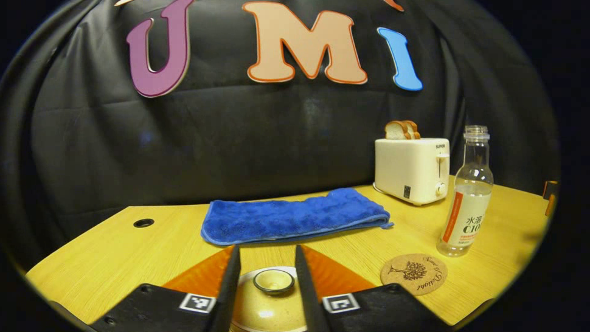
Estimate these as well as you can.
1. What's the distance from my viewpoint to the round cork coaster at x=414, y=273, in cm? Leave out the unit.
16.7
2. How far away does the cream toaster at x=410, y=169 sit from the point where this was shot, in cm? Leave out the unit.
37.7
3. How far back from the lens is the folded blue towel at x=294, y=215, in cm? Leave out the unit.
32.2
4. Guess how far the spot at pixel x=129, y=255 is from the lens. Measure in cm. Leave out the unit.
20.0
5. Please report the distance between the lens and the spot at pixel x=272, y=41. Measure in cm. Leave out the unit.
38.4
